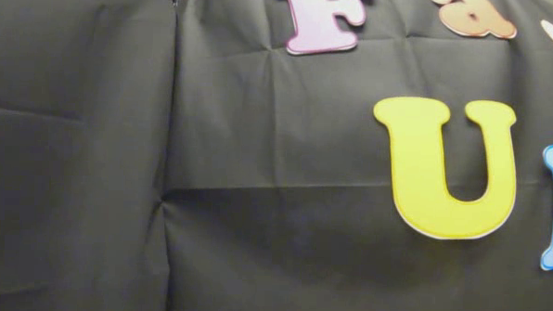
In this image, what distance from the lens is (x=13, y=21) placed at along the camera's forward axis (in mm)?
404

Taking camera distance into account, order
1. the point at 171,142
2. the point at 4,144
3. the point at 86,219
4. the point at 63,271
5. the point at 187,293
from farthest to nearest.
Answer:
the point at 171,142, the point at 187,293, the point at 86,219, the point at 63,271, the point at 4,144

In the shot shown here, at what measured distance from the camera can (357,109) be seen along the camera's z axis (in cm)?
66.2

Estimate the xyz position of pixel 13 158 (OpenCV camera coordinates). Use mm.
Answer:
(-502, -19, 409)

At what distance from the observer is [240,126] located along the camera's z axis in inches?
29.52

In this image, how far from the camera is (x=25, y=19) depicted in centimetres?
43.3

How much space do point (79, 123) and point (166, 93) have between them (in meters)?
0.325

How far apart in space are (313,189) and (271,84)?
12.97 inches

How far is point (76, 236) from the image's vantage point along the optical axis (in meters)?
0.505

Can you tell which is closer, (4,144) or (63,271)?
(4,144)

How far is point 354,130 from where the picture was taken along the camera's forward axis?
64.9cm

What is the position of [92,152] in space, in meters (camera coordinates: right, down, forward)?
(-0.416, -0.021, 0.584)

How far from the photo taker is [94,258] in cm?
53.0

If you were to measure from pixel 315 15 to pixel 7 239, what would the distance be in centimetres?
99.5

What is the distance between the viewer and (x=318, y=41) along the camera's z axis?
759 millimetres

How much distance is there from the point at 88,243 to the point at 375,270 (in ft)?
2.066

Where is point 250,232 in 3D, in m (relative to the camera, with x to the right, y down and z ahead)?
(-0.057, 0.199, 0.654)

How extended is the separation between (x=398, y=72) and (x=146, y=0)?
2.713 ft

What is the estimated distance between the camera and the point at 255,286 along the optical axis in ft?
1.989

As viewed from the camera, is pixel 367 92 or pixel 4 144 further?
pixel 367 92

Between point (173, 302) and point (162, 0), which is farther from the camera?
point (162, 0)

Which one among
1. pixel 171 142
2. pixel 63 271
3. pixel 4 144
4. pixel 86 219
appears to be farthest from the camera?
pixel 171 142

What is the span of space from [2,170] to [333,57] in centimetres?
80.6
